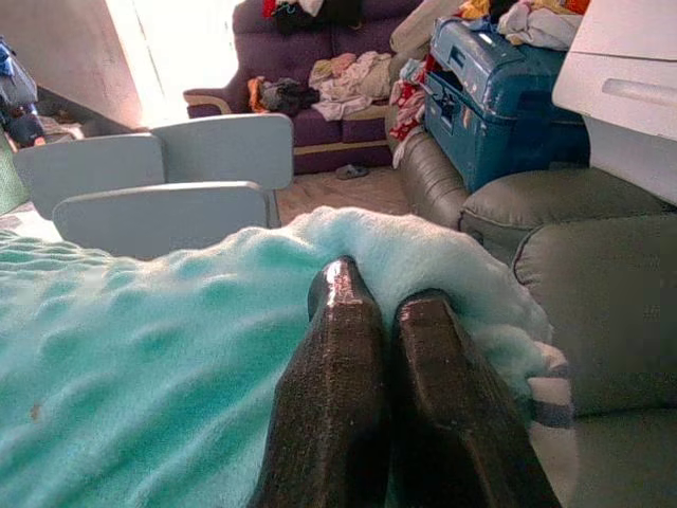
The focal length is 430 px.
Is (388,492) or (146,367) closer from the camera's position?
(388,492)

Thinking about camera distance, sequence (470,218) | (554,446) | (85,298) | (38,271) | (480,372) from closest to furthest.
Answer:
(480,372) < (554,446) < (85,298) < (38,271) < (470,218)

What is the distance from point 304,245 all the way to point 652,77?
2.173ft

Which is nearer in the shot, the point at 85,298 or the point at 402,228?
the point at 402,228

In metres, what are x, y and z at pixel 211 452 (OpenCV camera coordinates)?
(-0.025, 0.040, 0.085)

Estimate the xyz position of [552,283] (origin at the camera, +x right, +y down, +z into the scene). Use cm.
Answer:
(26.2, 4.0, 52.6)

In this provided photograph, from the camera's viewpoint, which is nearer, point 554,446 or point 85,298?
point 554,446

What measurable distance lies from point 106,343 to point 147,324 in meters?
0.01

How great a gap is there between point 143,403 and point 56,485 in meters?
0.02

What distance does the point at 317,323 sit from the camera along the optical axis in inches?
2.83

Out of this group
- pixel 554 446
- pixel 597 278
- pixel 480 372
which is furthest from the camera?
pixel 597 278

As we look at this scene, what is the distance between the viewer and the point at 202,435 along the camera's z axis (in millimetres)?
88

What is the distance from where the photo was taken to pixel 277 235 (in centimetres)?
12.6

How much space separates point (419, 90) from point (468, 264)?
151.5 cm

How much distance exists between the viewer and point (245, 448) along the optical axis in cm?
8.5

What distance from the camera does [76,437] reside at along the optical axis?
94 mm

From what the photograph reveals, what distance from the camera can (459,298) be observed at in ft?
0.29

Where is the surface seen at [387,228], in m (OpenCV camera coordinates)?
(0.011, -0.005, 0.099)

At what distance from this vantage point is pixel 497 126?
832 mm

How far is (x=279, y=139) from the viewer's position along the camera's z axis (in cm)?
105.3

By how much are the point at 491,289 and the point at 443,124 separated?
1142 mm

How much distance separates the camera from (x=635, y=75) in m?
0.59

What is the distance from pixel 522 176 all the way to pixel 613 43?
0.775 feet
